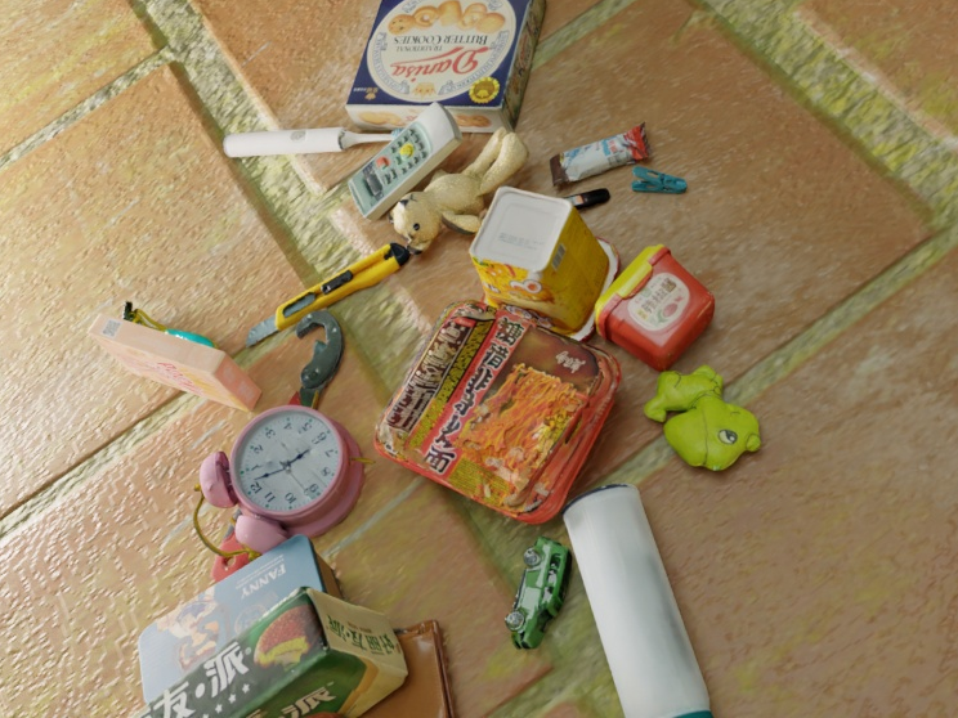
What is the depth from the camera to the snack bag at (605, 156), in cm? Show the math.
Edges: (550, 172), (647, 141)
Real size across the line of sight ≈ 10.1 cm
Size in pixels = √((647 - 550)² + (172 - 141)²) = 102 px
Focal length ≈ 1180 px
Distance = focal length · real size / size in pixels = 1180 · 10.1 / 102 = 116.8 cm
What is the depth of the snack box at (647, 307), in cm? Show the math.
Edges: (679, 262), (606, 340)
Real size across the line of sight ≈ 9.4 cm
Size in pixels = √((679 - 606)² + (340 - 262)²) = 107 px
Distance = focal length · real size / size in pixels = 1180 · 9.4 / 107 = 103.7 cm
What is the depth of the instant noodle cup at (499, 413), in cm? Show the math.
Edges: (411, 363), (590, 450)
Real size across the line of sight ≈ 17.3 cm
Size in pixels = √((590 - 411)² + (450 - 363)²) = 199 px
Distance = focal length · real size / size in pixels = 1180 · 17.3 / 199 = 102.6 cm
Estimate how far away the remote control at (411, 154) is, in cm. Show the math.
Edges: (355, 203), (452, 117)
Real size across the line of sight ≈ 13.3 cm
Size in pixels = √((452 - 355)² + (203 - 117)²) = 130 px
Distance = focal length · real size / size in pixels = 1180 · 13.3 / 130 = 120.7 cm
